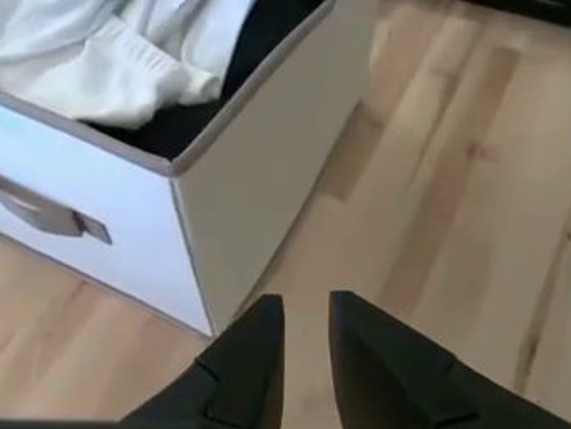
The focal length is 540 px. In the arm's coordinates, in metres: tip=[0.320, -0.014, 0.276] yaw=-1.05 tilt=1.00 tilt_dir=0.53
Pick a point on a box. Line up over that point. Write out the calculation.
Box: at (96, 168)
Spot straight below the gripper: below the picture
Offset right in the picture ≈ -0.089 m
Offset up in the picture ≈ 0.134 m
Picture right, in the arm's axes = (cos(yaw), sin(yaw)) = (cos(-1.05), sin(-1.05)) = (0.498, -0.867)
Picture up, in the arm's axes = (-sin(yaw), cos(yaw)) = (0.867, 0.498)
Move = offset right × picture right + offset up × picture up = -0.089 × (0.498, -0.867) + 0.134 × (0.867, 0.498) = (0.072, 0.144) m
Goal = tip + move = (0.320, -0.014) + (0.072, 0.144) = (0.392, 0.130) m
Length of the move = √(0.072² + 0.144²) = 0.161 m
Lined up to begin with (within 0.02 m)? 0.161 ≥ 0.02, so no
